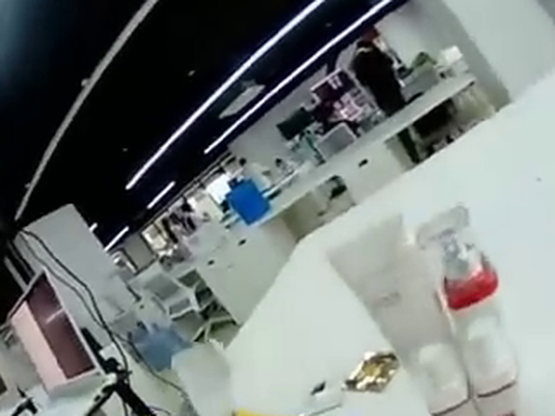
camera depth of pixel (9, 202): 11.2 ft
distance camera to pixel (327, 94): 16.0 ft
the white tube at pixel (384, 285)/pixel (78, 2) closer to camera: the white tube at pixel (384, 285)
the red-collared bottle at pixel (467, 297) z-depth: 0.6 ft
straight-line distance the white tube at pixel (384, 285) to the red-collared bottle at pixel (467, 297): 0.2 ft
estimated depth of pixel (403, 385): 1.1 ft
closest between pixel (377, 239) and pixel (388, 154): pixel (377, 239)
